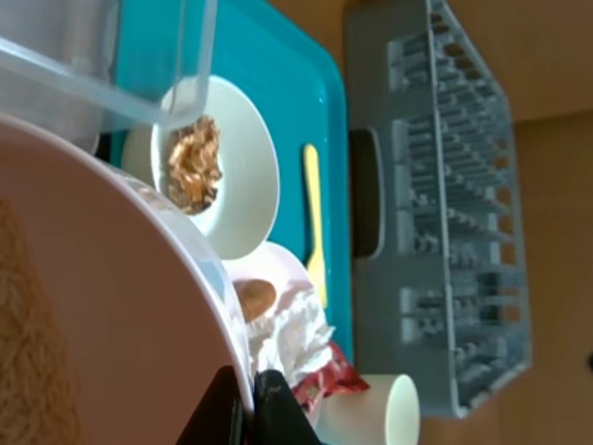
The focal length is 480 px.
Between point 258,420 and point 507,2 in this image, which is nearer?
point 258,420

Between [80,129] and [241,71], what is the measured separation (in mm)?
179

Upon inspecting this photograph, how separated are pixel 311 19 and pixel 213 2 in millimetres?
329

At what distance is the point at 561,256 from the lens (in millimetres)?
1075

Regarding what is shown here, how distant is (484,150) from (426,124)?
0.478 m

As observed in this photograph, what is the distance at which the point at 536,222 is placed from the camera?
1105mm

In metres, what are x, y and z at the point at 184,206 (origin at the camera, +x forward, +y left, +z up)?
(0.304, 0.073, 0.010)

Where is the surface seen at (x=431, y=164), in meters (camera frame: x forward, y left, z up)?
(0.538, -0.144, 0.063)

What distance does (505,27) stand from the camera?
2.393 feet

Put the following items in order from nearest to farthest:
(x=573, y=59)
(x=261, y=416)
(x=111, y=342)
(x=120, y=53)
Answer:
(x=261, y=416), (x=111, y=342), (x=120, y=53), (x=573, y=59)

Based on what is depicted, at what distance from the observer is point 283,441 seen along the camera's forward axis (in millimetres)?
65

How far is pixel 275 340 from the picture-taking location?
1.247 feet

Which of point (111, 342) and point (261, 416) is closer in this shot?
point (261, 416)

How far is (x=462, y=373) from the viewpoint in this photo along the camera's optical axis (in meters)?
0.683

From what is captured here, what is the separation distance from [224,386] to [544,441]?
1.199m

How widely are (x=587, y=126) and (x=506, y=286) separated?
41.7cm

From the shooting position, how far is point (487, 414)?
3.372 ft

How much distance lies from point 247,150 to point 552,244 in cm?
94.6

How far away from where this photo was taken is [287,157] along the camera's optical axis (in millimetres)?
450

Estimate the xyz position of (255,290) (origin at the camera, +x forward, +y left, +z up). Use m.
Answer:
(0.352, 0.031, -0.050)

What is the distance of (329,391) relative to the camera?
389mm

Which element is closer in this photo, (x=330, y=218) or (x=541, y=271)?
(x=330, y=218)

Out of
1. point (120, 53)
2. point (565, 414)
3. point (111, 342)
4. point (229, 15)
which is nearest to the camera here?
point (111, 342)
